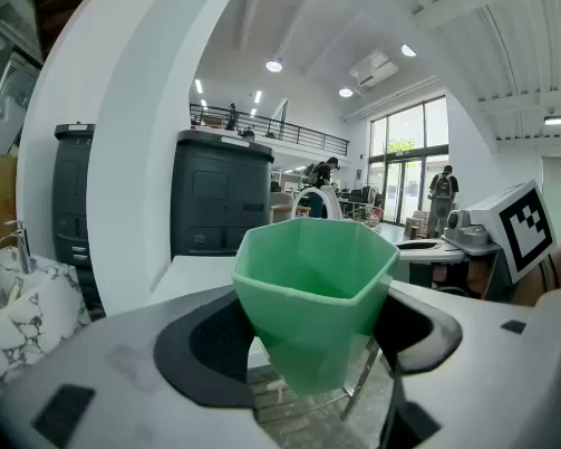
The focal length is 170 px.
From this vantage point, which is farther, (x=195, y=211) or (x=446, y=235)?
(x=195, y=211)

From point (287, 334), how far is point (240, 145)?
77.7 centimetres

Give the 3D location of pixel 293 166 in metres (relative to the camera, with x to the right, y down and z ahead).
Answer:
(0.490, -2.243, 6.316)

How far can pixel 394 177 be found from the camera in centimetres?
499.4

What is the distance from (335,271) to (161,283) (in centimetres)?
56.9

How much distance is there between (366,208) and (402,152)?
2.397 meters

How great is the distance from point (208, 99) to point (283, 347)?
666.8cm

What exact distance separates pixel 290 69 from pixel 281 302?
6.986 m

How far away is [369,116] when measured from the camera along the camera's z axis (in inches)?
208.99

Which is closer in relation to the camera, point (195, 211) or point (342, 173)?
point (195, 211)

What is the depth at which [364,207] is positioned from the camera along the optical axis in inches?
201.16

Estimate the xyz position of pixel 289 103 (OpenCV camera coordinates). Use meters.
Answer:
(0.192, -4.312, 5.115)

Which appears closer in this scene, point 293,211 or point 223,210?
point 293,211

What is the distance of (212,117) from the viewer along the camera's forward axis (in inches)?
202.32

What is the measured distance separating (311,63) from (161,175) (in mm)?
6344

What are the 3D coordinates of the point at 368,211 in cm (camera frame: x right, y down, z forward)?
(290.9, -37.7, 509.2)

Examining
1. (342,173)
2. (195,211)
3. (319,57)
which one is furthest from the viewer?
(342,173)

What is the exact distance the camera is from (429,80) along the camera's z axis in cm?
254.2

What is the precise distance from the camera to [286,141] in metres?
5.813

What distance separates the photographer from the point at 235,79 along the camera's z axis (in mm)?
4398

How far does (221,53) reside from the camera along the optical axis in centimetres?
373.2

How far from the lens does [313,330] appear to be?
0.225ft

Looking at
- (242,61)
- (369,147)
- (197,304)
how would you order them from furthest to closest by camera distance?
(369,147) > (242,61) > (197,304)
